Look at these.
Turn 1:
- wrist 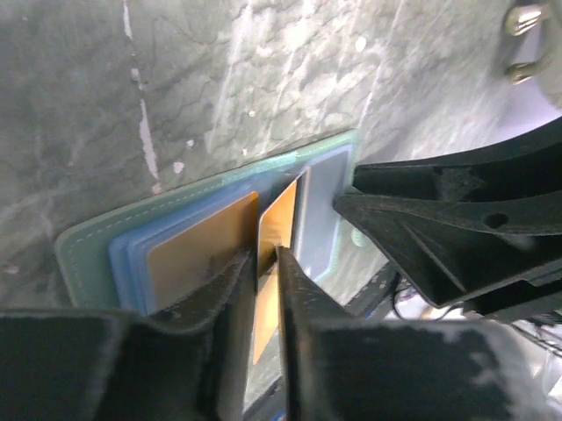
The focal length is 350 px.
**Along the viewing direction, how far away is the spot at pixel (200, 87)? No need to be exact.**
11 centimetres

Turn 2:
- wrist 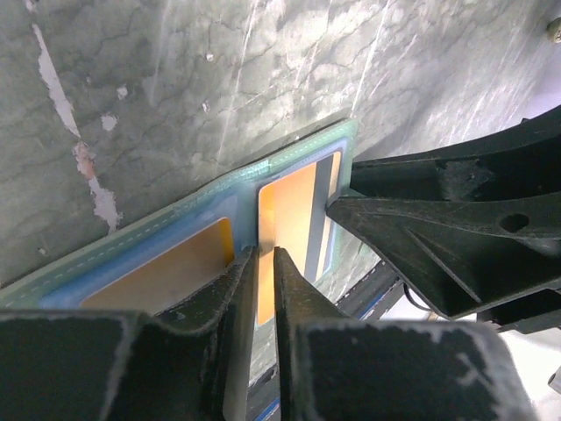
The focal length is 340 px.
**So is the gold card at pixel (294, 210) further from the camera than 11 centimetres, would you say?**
yes

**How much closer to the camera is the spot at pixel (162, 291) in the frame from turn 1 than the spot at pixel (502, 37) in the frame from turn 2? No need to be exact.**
16 centimetres

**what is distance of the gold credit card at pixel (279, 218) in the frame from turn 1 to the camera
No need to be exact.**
16 centimetres

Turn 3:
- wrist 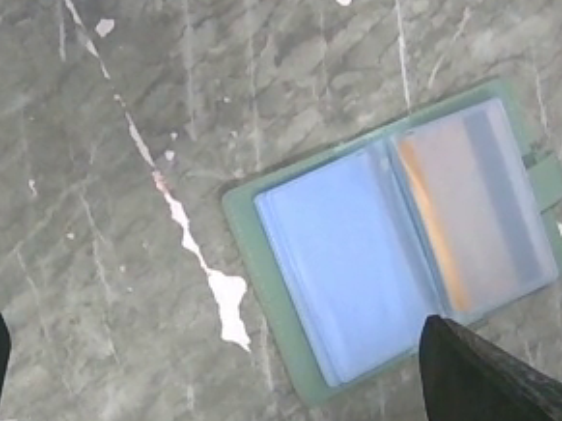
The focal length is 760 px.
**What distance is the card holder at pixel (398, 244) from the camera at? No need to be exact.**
34 centimetres

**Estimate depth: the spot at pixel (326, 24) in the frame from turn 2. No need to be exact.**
13 centimetres

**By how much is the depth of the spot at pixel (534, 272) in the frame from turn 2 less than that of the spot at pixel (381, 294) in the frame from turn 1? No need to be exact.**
27 centimetres

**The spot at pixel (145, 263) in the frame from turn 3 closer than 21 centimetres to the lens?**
no

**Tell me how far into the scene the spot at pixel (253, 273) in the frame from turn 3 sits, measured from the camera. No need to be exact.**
33 centimetres

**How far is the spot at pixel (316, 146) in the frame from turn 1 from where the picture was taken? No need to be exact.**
17 centimetres

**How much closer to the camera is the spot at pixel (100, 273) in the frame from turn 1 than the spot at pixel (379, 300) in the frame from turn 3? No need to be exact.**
23 centimetres

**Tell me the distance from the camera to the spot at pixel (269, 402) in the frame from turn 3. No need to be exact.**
34 centimetres

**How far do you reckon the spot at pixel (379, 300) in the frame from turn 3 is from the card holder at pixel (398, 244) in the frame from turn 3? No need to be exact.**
3 centimetres

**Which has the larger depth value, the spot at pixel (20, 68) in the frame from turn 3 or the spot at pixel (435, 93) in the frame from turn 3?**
the spot at pixel (435, 93) in the frame from turn 3

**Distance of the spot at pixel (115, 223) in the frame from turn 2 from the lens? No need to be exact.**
11 centimetres

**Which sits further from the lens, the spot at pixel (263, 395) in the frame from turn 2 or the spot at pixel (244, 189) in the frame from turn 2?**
the spot at pixel (263, 395) in the frame from turn 2

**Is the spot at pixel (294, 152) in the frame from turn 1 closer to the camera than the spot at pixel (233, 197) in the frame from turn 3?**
yes

